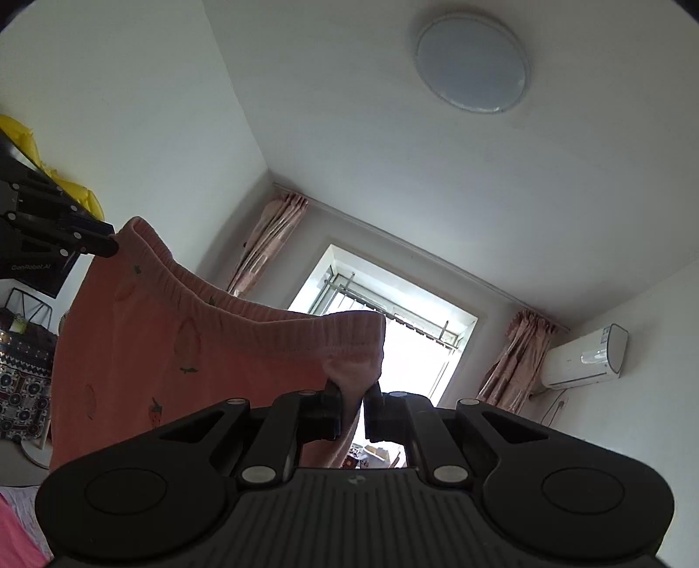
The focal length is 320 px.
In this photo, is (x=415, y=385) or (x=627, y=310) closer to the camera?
(x=627, y=310)

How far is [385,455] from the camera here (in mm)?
2382

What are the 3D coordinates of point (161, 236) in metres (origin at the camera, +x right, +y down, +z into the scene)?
(-1.378, -0.441, 1.975)

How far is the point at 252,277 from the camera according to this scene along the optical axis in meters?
2.65

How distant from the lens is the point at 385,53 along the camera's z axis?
3.740 ft

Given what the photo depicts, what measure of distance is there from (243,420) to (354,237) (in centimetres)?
279.5

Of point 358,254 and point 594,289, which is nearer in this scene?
point 594,289

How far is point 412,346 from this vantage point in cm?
294.5

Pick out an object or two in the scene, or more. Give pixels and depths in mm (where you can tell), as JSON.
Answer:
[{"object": "air conditioner", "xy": [586, 358], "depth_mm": 1632}, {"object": "pants", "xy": [153, 349]}, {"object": "patterned cloth", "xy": [21, 385]}, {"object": "bright window", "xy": [388, 311]}]

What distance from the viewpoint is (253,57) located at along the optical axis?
147.6 cm

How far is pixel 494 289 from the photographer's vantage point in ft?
8.15

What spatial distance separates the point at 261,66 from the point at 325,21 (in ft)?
2.04

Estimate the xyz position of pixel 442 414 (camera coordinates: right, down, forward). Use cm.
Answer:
(2.4, 3.3, 8.7)

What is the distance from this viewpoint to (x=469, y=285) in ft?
8.57

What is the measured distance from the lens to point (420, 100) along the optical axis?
130.3cm

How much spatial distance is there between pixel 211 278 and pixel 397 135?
2.00 m

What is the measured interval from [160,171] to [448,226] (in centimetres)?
193.6

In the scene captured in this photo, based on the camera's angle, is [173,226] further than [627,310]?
Yes
